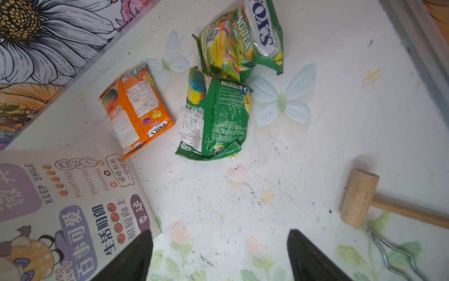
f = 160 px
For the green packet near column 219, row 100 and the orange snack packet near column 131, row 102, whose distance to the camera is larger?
the orange snack packet
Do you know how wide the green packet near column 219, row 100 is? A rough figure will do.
11 cm
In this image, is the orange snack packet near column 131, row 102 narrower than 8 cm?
no
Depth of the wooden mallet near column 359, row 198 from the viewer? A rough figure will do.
22 cm
